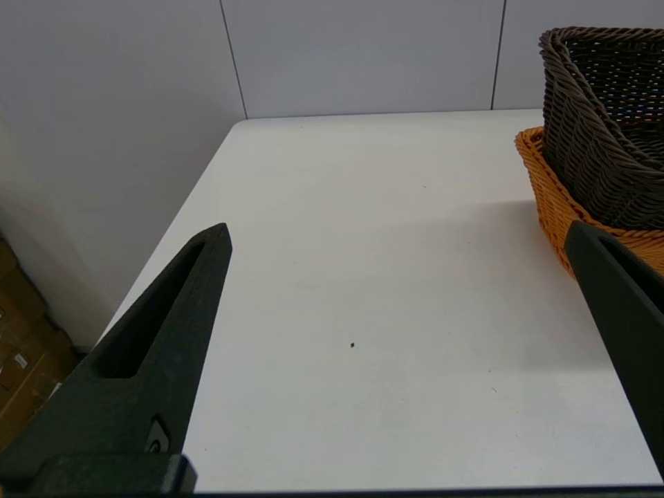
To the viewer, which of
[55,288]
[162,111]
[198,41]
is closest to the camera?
[198,41]

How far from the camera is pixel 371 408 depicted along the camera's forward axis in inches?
12.49

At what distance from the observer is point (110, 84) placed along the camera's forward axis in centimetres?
73.2

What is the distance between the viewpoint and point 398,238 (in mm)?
465

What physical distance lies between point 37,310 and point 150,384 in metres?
1.229

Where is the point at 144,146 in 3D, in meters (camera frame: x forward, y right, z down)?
(0.797, -0.319, -0.175)

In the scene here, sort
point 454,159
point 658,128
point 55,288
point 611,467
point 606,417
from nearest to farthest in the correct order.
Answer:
point 611,467 < point 606,417 < point 658,128 < point 454,159 < point 55,288

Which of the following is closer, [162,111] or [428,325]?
[428,325]

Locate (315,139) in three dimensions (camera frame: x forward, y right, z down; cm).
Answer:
(66.4, -2.3, -16.1)

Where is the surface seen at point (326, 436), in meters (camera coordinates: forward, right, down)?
(0.305, -0.003, 0.128)

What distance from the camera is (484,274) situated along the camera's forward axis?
0.413 metres

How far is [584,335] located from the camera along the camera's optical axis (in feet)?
1.137

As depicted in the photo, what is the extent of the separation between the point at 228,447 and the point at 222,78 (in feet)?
1.878

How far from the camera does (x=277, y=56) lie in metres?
0.677

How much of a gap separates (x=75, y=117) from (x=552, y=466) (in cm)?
83.8

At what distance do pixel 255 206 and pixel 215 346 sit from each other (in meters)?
0.209

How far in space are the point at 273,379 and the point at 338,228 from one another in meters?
0.196

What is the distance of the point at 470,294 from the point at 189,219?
327 mm

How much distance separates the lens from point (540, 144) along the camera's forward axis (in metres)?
0.438

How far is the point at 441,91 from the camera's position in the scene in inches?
26.93

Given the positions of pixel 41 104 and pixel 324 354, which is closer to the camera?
pixel 324 354

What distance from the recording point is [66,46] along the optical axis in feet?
2.302

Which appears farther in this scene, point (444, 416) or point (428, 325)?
point (428, 325)
